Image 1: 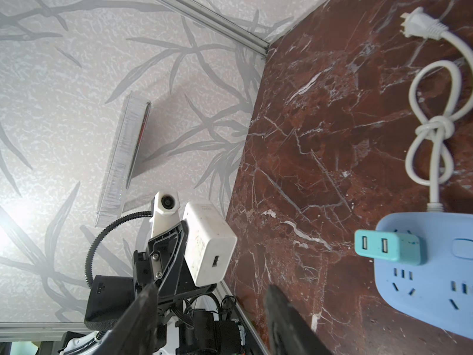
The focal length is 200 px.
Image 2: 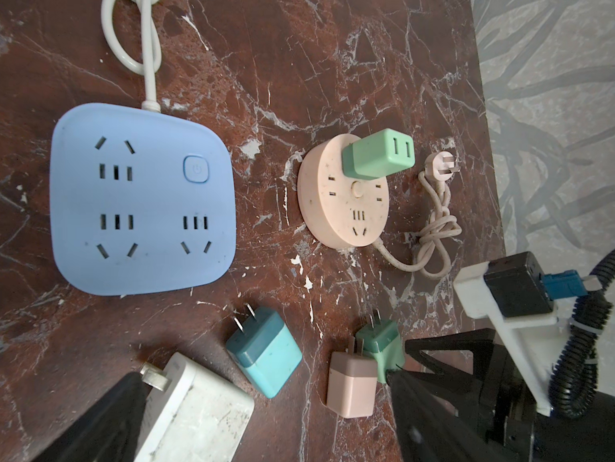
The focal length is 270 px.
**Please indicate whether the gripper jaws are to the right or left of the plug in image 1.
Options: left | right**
left

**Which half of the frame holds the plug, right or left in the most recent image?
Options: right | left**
left

